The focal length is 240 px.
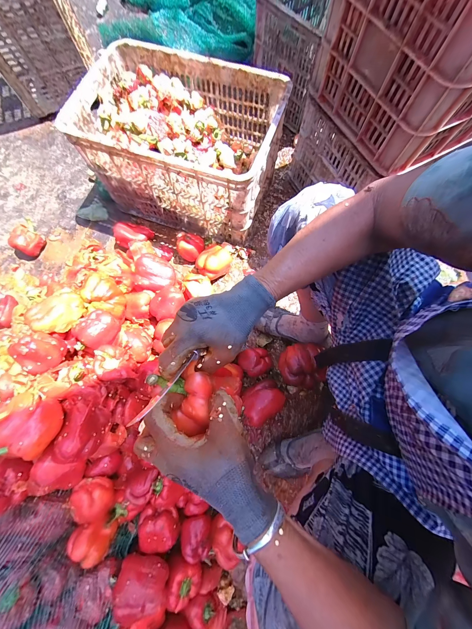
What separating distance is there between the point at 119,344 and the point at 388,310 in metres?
0.514

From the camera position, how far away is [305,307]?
22.78 inches

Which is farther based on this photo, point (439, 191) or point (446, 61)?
point (446, 61)

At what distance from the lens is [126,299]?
603mm

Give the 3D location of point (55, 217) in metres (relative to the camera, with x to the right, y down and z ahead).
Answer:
(-0.661, -0.354, 0.868)

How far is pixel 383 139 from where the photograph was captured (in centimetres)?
51.2

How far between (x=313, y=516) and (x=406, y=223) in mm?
367

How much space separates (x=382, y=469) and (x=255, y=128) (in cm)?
93.1

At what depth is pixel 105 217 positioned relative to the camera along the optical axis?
33.52 inches

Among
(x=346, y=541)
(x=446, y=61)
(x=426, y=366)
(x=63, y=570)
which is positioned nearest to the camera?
(x=426, y=366)

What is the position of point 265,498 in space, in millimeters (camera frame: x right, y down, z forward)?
(29, 178, 229)

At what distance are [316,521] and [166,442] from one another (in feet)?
0.755

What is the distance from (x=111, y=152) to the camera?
1.976 feet

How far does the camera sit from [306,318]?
1.941ft

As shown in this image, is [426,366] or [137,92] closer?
[426,366]

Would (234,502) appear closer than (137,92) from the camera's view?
Yes

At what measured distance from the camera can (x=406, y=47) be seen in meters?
0.398

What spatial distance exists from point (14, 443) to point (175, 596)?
46.5 cm

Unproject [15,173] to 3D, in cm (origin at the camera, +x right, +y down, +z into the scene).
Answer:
(-87.0, -55.7, 93.6)

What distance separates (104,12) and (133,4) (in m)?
0.145

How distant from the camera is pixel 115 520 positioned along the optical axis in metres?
0.526

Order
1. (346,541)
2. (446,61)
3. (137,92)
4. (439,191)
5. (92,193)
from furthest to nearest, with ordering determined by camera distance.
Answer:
(92,193)
(137,92)
(446,61)
(346,541)
(439,191)

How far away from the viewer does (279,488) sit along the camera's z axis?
0.630 meters
